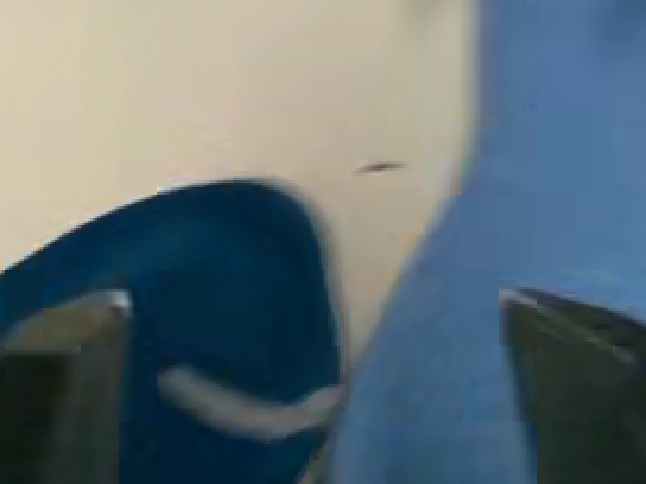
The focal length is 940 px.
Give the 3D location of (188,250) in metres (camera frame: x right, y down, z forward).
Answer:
(-0.028, 0.002, 0.188)

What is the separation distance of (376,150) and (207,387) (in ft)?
0.24

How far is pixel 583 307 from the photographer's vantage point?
94mm

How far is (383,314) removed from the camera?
0.19 meters

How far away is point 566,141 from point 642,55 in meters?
0.03

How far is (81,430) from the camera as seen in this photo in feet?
0.24

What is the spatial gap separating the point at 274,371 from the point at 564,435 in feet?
0.31

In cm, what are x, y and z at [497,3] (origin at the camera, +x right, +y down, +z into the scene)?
(4.2, -5.9, 23.4)

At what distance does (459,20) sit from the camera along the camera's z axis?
24.1 centimetres

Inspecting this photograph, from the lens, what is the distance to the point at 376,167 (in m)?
0.21

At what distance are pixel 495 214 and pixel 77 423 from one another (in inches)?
5.35

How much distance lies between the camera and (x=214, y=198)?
0.634 feet

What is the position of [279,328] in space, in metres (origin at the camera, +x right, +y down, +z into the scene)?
(-0.009, 0.016, 0.179)

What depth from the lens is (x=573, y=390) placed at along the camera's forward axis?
0.09 m

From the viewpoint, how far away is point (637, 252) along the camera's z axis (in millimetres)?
190

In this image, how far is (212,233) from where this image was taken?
18.9 centimetres
